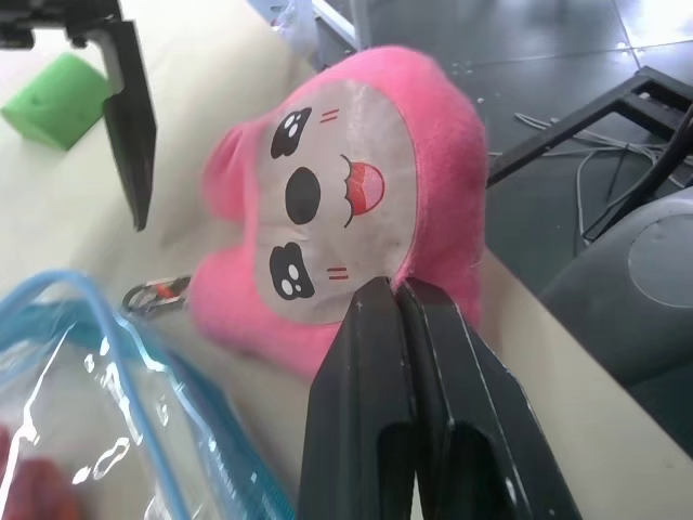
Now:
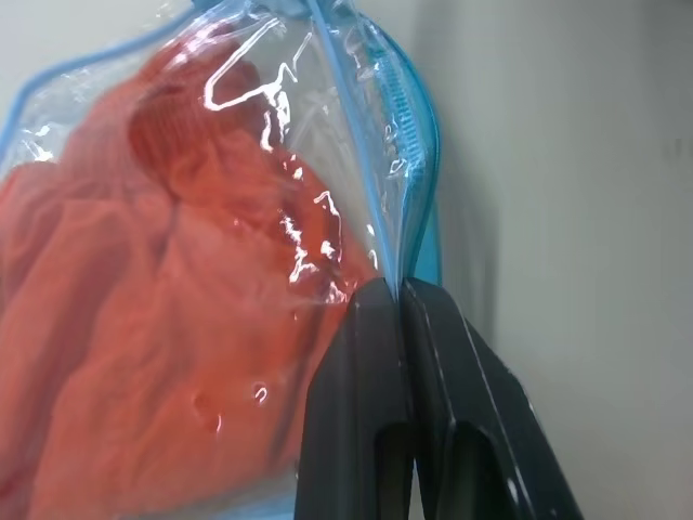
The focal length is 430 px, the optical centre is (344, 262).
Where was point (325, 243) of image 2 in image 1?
out of view
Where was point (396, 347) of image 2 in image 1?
on the gripper
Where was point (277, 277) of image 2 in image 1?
out of view
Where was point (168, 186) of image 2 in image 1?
out of view
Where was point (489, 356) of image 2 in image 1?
on the gripper
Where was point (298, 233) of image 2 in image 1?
out of view
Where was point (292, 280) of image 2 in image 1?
out of view
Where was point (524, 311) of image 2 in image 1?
out of view
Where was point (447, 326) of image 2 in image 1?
on the gripper
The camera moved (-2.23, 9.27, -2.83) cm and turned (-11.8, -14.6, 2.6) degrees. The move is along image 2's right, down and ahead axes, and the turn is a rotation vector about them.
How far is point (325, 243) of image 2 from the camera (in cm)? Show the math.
In image 1: out of view, so can't triangulate
Estimated depth ≈ 12.5 cm
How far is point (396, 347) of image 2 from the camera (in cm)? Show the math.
In image 1: it moves with the camera, so can't triangulate
Estimated depth ≈ 6.8 cm
